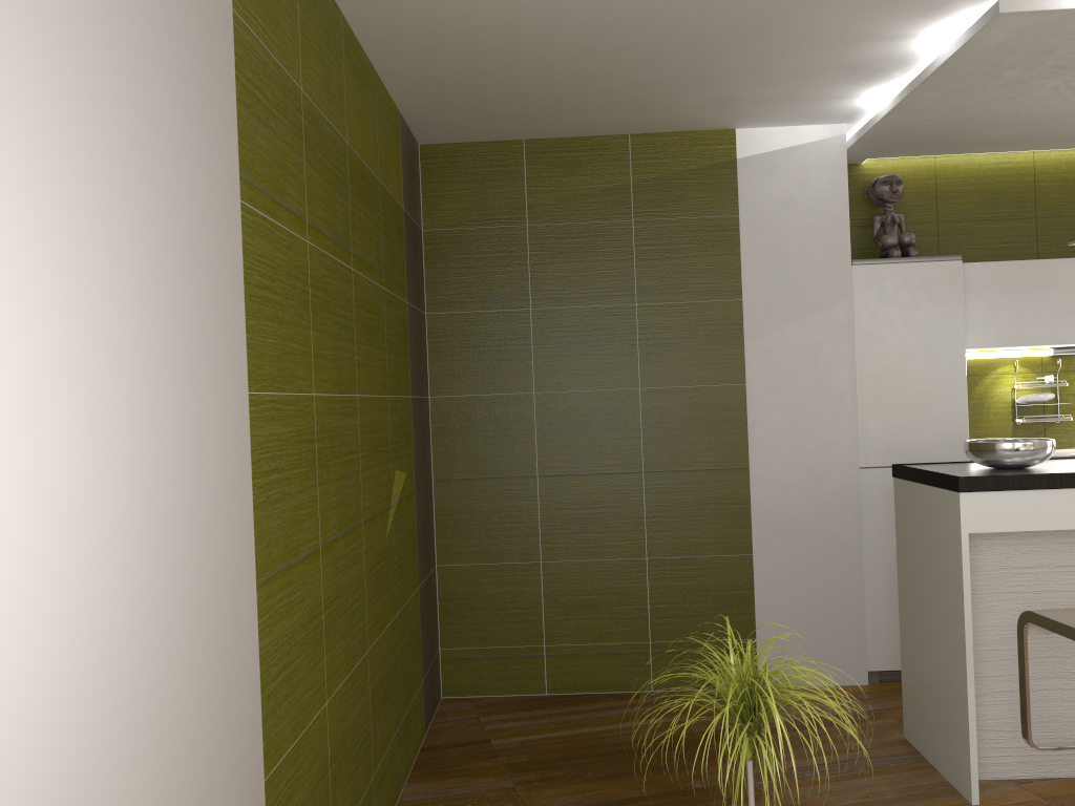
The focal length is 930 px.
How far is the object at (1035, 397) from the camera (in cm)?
490.2
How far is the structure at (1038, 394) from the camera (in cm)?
493.3
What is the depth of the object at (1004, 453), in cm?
353.5
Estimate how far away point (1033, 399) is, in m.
4.875
